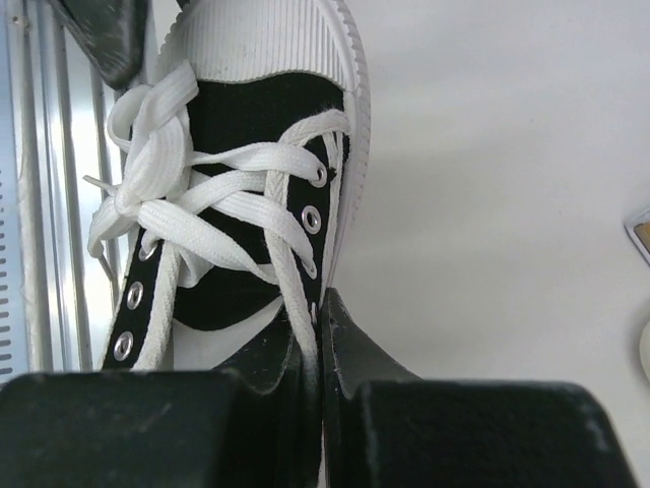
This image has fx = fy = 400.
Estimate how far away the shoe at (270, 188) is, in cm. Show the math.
True size ≈ 8.2 cm
Edges: (123, 175), (359, 197)
Size in the image = √((359 − 123)² + (197 − 175)²) = 237 px
Distance from the camera = focal length × true size ÷ size in the image = 400 × 8.2 ÷ 237 = 13.8 cm
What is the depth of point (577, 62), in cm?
34.7
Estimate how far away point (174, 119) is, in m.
0.127
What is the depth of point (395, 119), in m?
0.342
